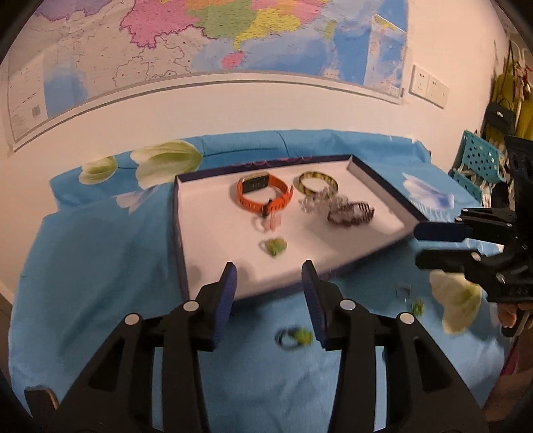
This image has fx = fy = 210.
Compared with the left side of the image, does the right side show less or more of the blue floral cloth at column 100, row 260?
less
Which side edge of the image is the orange watch not nearer to than the white wall socket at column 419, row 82, right or left?
right
To set a cup down right next to the white wall socket, which side of the image should it go on, right or left?
right
If you cut the picture in two and binned the half with the part of the blue floral cloth at column 100, row 260, which half, left or right, did you bin?
left
